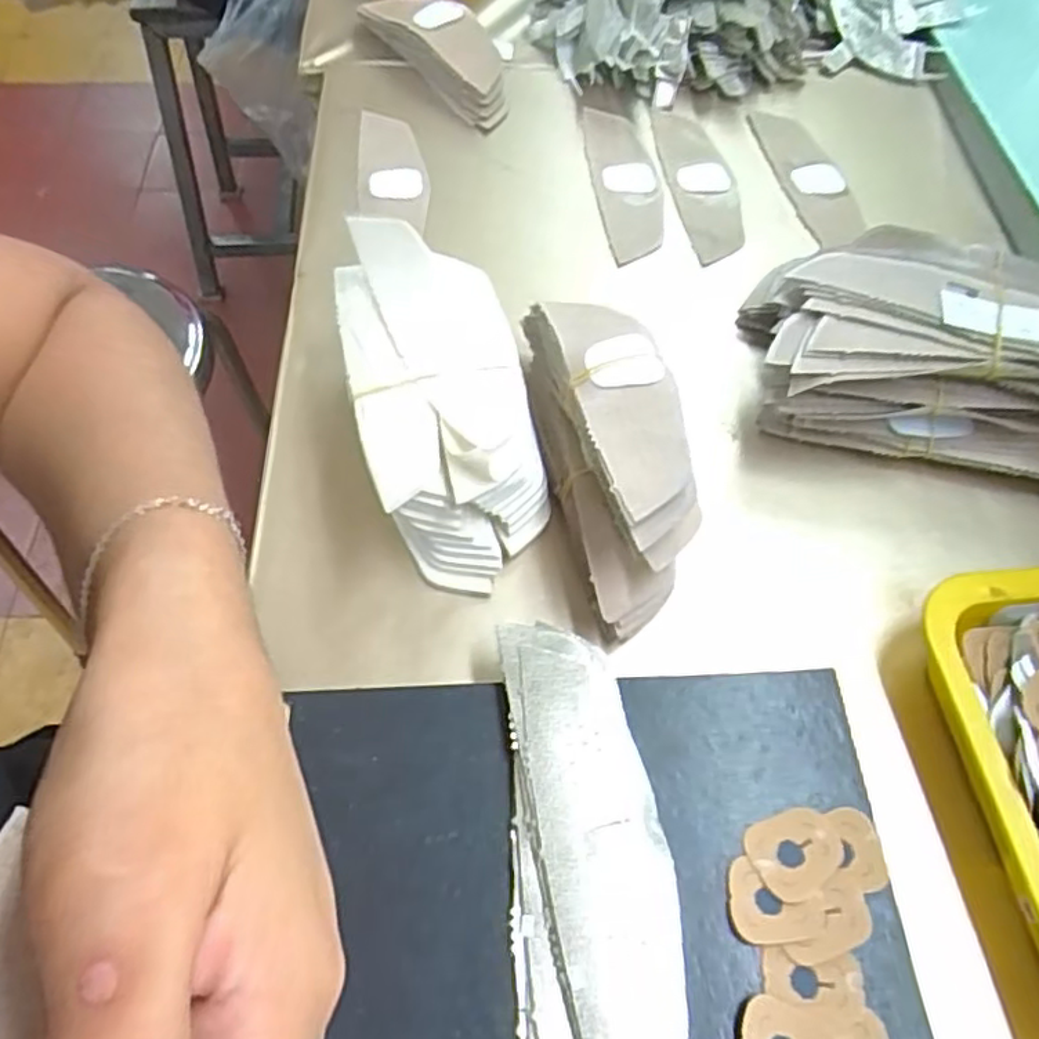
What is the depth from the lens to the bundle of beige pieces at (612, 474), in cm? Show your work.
Edges: (542, 303), (625, 643)
True size across the view: about 19.4 cm
Size in the image = sqrt((625 - 542)^2 + (643 - 303)^2) = 350 px
Focal length: about 790 px
Distance = focal length * true size / size in the image = 790 * 19.4 / 350 = 43.8 cm
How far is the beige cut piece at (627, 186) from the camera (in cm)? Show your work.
Edges: (586, 105), (626, 265)
True size across the view: about 13.0 cm
Size in the image = sqrt((626 - 586)^2 + (265 - 105)^2) = 165 px
Distance = focal length * true size / size in the image = 790 * 13.0 / 165 = 62.2 cm
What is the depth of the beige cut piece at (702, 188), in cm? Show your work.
Edges: (672, 110), (726, 258)
True size across the view: about 12.3 cm
Size in the image = sqrt((726 - 672)^2 + (258 - 110)^2) = 158 px
Distance = focal length * true size / size in the image = 790 * 12.3 / 158 = 61.5 cm
